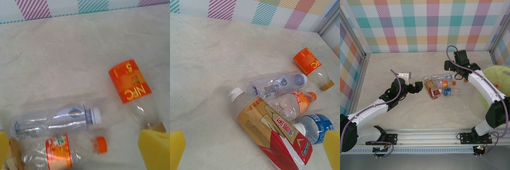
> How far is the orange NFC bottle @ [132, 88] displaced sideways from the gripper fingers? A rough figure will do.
Right by 5 in
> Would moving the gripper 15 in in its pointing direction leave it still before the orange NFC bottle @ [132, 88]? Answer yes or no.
No
